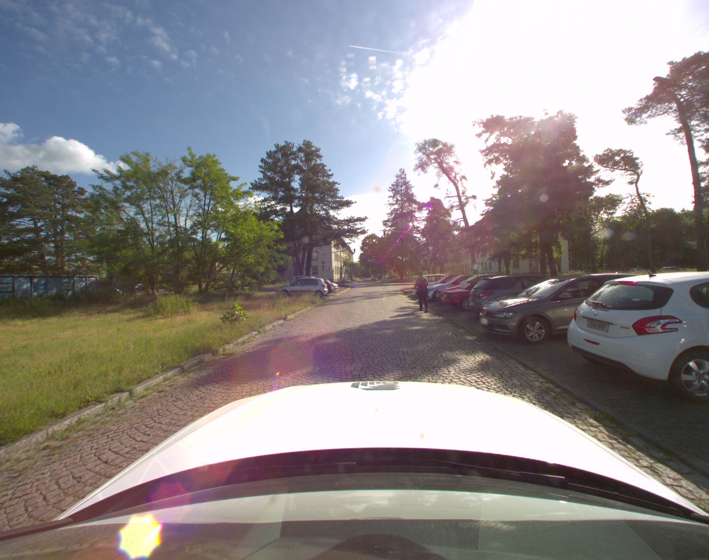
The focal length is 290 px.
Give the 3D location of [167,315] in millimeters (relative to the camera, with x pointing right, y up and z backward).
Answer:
(-7290, -1358, -11979)

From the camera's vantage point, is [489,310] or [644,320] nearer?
[644,320]

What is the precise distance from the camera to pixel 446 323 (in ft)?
30.3

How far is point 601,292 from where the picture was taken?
4.30 m

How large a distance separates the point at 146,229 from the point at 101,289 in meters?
4.70

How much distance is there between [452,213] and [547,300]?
37102 millimetres

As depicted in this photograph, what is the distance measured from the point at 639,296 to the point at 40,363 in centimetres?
1018

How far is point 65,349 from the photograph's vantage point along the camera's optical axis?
695cm

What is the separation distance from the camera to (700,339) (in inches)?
127

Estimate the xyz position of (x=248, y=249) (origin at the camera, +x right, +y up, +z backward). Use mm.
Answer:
(-7205, 2120, -20490)

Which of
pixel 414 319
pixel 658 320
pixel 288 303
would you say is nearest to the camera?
pixel 658 320

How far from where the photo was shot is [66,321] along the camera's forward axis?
11.5m

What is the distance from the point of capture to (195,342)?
22.0 ft

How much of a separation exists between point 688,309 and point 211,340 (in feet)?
26.9

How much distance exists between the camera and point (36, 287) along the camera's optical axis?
16.8 metres

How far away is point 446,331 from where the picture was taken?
776 centimetres

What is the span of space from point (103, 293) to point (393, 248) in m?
52.5

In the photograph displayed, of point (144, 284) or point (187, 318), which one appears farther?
point (144, 284)

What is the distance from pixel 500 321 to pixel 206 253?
816 inches

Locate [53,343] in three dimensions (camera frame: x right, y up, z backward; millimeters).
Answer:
(-7084, -1457, -7382)

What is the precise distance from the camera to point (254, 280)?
2162 cm

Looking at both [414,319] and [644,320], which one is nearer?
[644,320]

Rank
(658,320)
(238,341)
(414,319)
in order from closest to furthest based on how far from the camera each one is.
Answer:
(658,320), (238,341), (414,319)
